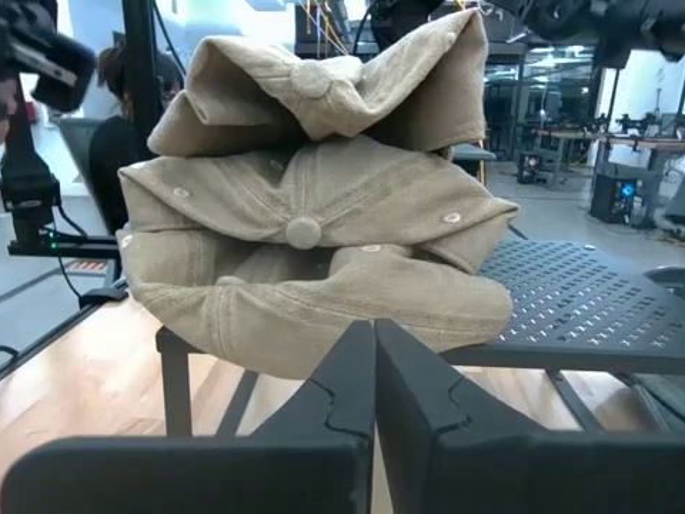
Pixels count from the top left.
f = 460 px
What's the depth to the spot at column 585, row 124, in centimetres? 484.6 cm.
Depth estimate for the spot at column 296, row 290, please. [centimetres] 19.2 cm.
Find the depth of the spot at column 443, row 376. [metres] 0.076 m.
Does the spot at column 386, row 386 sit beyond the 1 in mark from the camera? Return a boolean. True
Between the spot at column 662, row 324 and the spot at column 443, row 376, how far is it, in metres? 0.245 m.
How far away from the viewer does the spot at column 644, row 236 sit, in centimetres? 368.0 cm.
